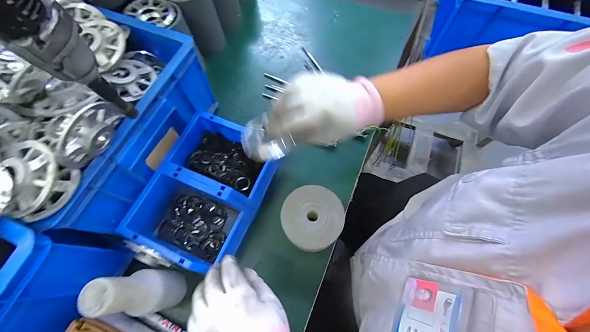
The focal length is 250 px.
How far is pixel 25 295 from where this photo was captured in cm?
25.7

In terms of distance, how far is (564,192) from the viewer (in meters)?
0.183

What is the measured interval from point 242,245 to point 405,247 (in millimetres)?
232

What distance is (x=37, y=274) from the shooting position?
26.3 cm

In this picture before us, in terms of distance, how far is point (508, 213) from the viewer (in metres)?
0.208

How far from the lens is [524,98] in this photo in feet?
0.851

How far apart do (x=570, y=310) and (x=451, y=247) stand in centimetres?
8.1

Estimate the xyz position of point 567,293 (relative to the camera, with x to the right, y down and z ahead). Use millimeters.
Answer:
(178, 83, 165)

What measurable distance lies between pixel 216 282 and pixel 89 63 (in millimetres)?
234

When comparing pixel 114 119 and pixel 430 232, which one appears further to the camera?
pixel 114 119

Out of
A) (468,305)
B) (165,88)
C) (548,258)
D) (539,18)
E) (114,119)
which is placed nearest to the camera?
(548,258)

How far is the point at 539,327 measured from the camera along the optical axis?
16.1cm

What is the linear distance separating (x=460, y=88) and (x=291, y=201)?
0.269 meters

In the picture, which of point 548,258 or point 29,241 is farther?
point 29,241

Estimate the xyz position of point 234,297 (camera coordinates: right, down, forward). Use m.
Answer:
(-0.058, 0.126, 0.243)

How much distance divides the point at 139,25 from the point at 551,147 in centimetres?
52.0

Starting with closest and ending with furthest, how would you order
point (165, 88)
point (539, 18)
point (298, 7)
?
point (165, 88) → point (539, 18) → point (298, 7)

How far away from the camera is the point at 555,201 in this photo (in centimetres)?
18.7

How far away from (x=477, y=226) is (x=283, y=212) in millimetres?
221

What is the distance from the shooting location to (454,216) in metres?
0.238

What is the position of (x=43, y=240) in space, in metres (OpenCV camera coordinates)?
(-0.256, 0.076, 0.257)

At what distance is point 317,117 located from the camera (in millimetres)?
283

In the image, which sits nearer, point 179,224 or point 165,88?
point 165,88
